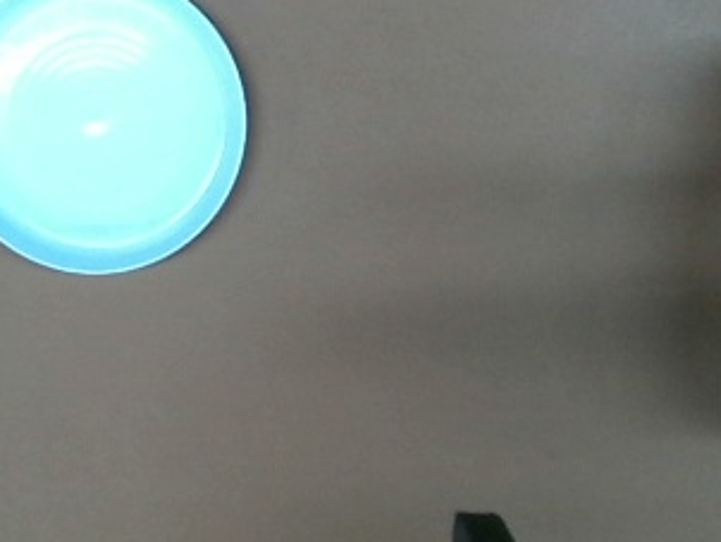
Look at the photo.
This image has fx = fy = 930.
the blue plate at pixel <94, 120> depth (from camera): 549 millimeters
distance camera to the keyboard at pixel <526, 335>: not in this picture
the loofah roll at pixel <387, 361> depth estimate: not in the image
